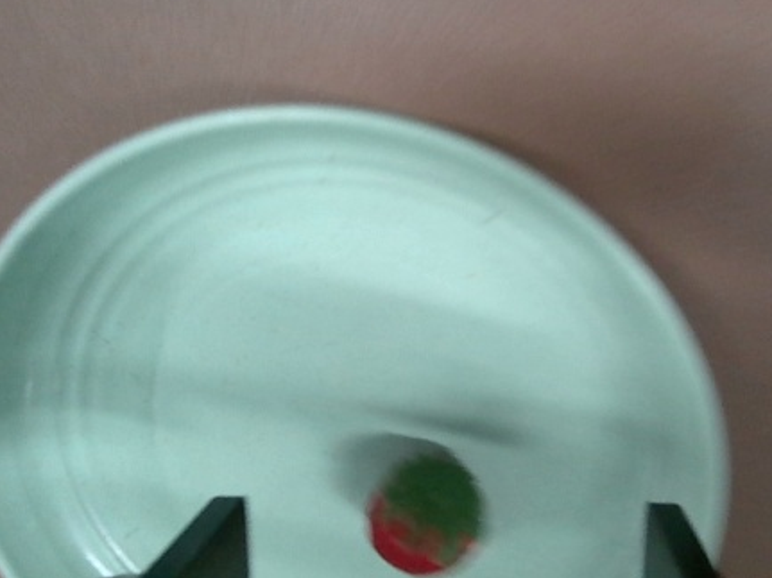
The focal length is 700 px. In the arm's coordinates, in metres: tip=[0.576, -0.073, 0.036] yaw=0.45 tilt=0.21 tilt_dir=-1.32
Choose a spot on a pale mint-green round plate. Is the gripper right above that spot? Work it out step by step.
Pale mint-green round plate: at (260, 296)
Where the gripper would land: (453, 505)
Gap right in the picture ≈ -0.053 m
Gap up in the picture ≈ 0.050 m
Picture right, in the arm's axes = (cos(yaw), sin(yaw)) = (cos(0.45), sin(0.45)) = (0.900, 0.435)
Picture up, in the arm's axes = (-sin(yaw), cos(yaw)) = (-0.435, 0.900)
Move = gap right × picture right + gap up × picture up = -0.053 × (0.900, 0.435) + 0.050 × (-0.435, 0.900) = (-0.069, 0.022) m
New position = tip + move = (0.576, -0.073) + (-0.069, 0.022) = (0.507, -0.051) m
Distance to move = √((-0.069)² + 0.022²) = 0.072 m
Lined up (within 0.02 m)? 0.072 ≥ 0.02, so no
